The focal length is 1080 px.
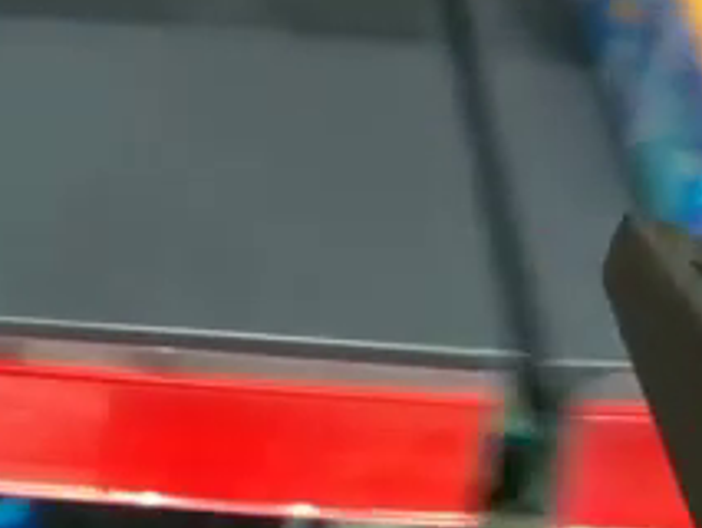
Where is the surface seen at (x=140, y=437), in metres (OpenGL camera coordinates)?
(-0.054, -0.045, -0.274)

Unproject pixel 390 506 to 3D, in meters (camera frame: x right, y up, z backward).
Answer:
(0.009, -0.063, -0.291)

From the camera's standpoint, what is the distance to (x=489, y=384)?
28.5 cm

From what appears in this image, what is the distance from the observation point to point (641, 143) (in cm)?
35.1

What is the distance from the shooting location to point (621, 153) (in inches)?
13.96

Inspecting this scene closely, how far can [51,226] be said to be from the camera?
0.970ft

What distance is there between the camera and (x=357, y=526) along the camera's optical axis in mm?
487

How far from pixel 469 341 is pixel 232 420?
2.54 inches

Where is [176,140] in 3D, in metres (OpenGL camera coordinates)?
(-0.053, 0.038, -0.328)

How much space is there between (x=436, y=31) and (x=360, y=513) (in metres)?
0.174

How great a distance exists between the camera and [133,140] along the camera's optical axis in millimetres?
325

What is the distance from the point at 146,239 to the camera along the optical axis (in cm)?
29.8

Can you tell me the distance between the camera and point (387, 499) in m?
0.290

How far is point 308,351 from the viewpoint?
0.281 m

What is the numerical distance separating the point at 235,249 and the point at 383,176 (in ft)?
0.180
